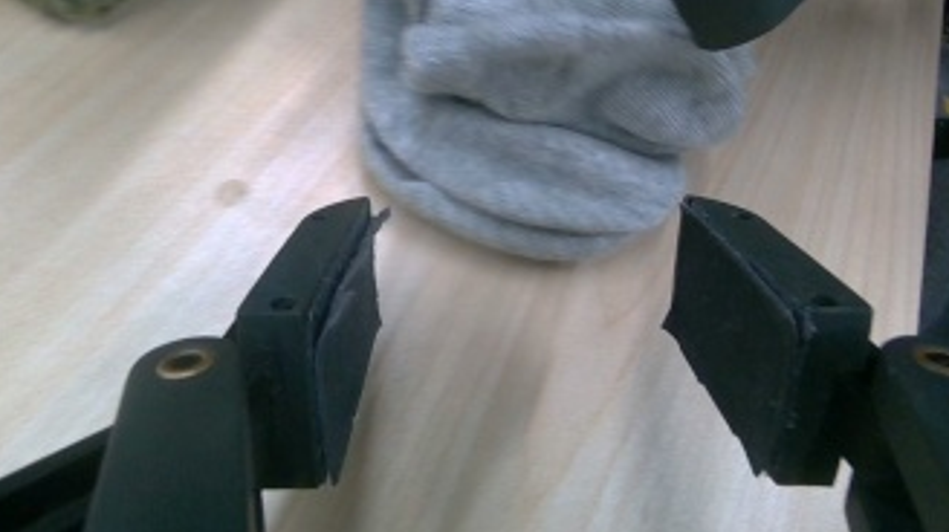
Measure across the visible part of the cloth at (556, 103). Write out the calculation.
Real size ~ 7.5 cm
Edge pixels: (365, 7), (682, 167)
Size in the image = sqrt((682 - 365)**2 + (167 - 7)**2) = 355 px
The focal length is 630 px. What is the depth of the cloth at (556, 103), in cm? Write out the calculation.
Distance from the camera = focal length * real size / size in the image = 630 * 7.5 / 355 = 13.3 cm
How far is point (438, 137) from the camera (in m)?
0.130
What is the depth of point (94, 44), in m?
0.136
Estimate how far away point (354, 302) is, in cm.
8.2
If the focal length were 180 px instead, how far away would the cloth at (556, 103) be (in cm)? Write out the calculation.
Distance from the camera = focal length * real size / size in the image = 180 * 7.5 / 355 = 3.8 cm
